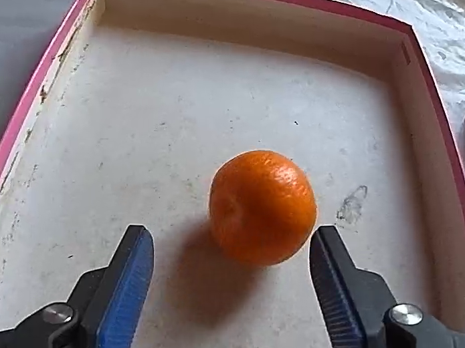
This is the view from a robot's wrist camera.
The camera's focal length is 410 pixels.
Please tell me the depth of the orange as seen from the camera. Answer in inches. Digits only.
5.0
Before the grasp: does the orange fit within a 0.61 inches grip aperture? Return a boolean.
False
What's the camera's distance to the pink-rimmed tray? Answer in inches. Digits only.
7.0
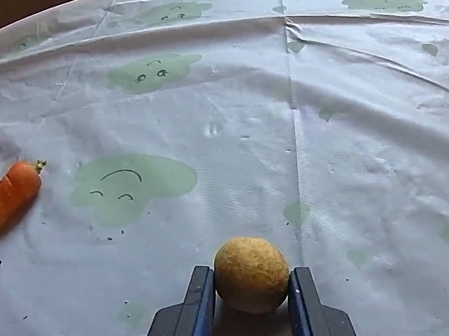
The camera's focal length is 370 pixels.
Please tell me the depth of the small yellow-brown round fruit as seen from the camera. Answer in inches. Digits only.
4.3
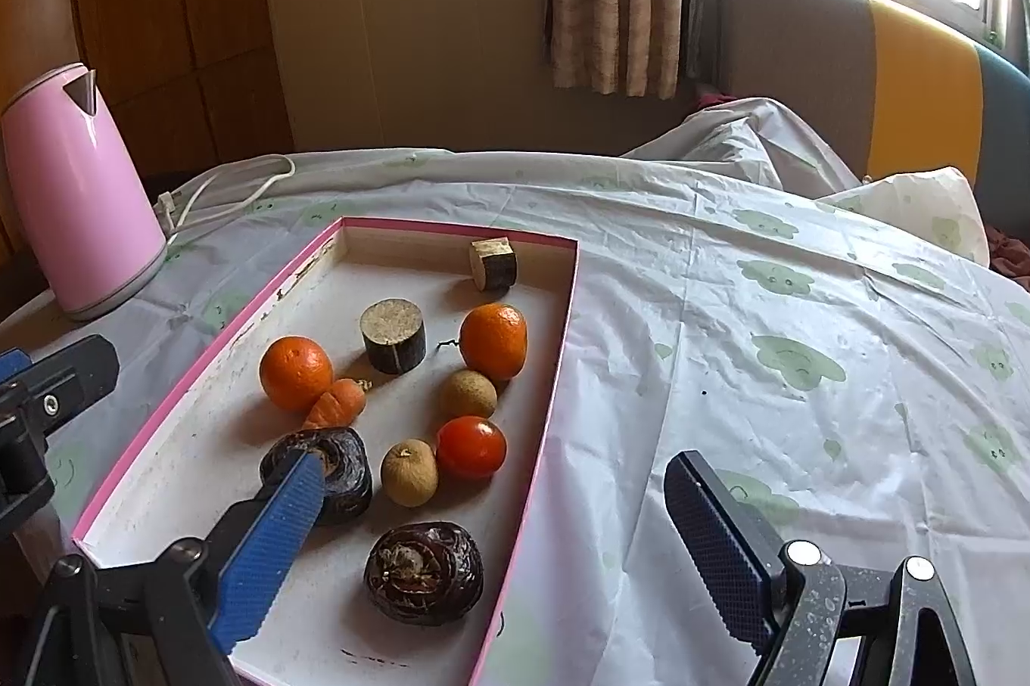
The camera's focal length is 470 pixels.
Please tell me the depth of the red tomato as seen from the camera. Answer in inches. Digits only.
7.5
